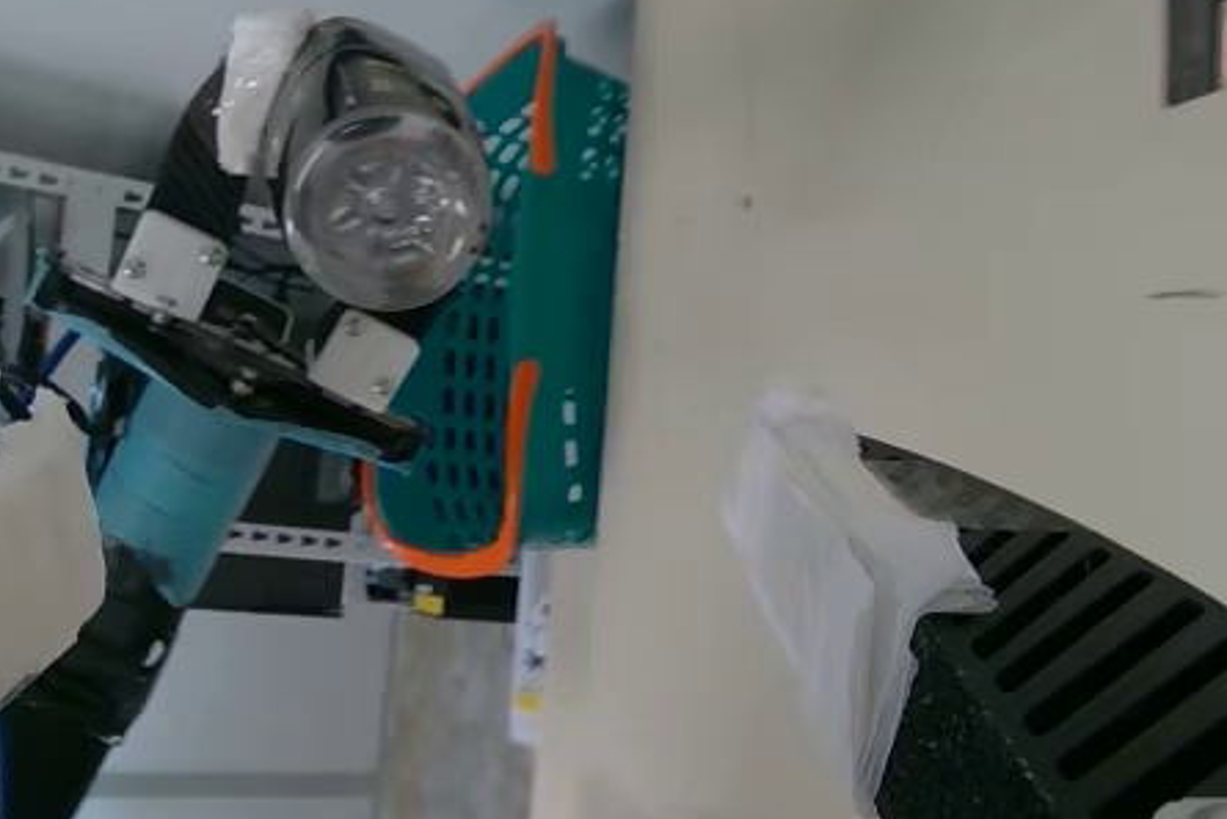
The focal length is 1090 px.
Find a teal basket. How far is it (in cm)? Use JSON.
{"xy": [574, 293], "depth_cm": 69.5}
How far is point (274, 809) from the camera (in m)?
2.789
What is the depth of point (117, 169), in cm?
141.5
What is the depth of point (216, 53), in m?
1.062
